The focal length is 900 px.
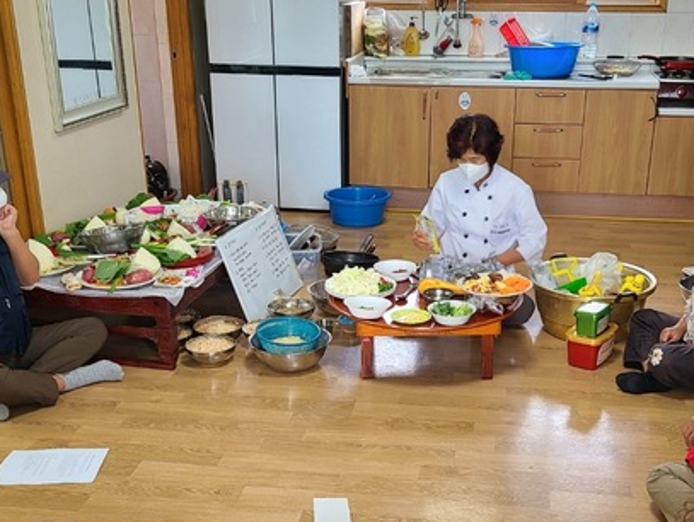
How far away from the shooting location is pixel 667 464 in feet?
8.59

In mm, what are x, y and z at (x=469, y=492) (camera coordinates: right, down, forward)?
(389, 733, 2800)

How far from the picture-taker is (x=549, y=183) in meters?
5.86

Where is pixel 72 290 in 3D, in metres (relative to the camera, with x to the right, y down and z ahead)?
(-1.11, 0.12, 3.70)

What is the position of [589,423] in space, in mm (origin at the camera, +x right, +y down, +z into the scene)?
(887, 596, 3227)

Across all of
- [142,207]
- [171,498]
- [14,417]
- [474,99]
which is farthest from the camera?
[474,99]

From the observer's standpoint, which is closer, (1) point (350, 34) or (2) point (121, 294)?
(2) point (121, 294)

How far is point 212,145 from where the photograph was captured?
623 centimetres

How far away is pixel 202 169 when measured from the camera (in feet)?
20.5

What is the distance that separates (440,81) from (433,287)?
2.48 meters

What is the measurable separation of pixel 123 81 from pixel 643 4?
3.39 metres

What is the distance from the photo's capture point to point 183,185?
610 centimetres

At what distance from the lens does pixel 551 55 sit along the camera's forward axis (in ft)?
18.6

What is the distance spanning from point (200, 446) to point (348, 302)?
0.86 metres

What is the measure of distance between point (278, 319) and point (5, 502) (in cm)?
135

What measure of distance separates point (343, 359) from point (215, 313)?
0.86 m

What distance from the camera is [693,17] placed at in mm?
5878

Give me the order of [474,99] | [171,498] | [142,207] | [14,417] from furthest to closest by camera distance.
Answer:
1. [474,99]
2. [142,207]
3. [14,417]
4. [171,498]

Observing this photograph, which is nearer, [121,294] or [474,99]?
[121,294]

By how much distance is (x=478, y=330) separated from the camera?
3475 millimetres

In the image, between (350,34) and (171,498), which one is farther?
(350,34)

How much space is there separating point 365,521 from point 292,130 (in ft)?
12.2

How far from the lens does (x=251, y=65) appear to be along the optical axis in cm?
589
